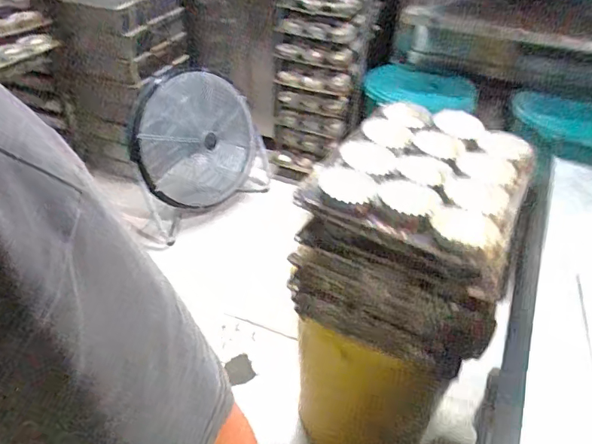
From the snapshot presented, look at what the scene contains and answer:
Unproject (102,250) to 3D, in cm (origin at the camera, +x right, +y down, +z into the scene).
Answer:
(-7.7, 1.1, 18.1)

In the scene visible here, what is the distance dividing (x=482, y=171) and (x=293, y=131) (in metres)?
1.199

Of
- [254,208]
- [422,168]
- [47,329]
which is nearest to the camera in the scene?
[47,329]

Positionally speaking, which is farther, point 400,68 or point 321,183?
point 400,68

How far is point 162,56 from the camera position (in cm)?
172.4

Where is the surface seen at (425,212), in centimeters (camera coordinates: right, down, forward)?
(19.6, -1.4, 69.6)

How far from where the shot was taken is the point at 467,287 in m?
0.683

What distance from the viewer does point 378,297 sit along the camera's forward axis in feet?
2.522

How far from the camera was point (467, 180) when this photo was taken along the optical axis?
0.786 m

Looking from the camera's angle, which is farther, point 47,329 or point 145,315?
point 145,315

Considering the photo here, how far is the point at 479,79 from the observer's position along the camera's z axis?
5.630 ft

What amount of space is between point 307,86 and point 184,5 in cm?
63.8

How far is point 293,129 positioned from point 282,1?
488mm

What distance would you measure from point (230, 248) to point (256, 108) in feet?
2.287

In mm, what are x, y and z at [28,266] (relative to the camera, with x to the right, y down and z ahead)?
(-90, 15, 153)

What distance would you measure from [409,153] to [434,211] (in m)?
0.191

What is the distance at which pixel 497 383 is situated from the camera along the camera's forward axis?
1131mm

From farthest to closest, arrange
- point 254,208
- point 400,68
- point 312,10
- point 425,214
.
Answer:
point 254,208, point 400,68, point 312,10, point 425,214

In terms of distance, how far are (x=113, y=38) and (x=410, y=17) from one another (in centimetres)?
104.0

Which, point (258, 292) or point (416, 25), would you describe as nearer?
point (416, 25)

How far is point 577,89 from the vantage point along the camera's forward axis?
5.224ft

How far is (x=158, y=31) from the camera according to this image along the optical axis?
5.750 ft

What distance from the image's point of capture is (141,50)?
169.2 centimetres
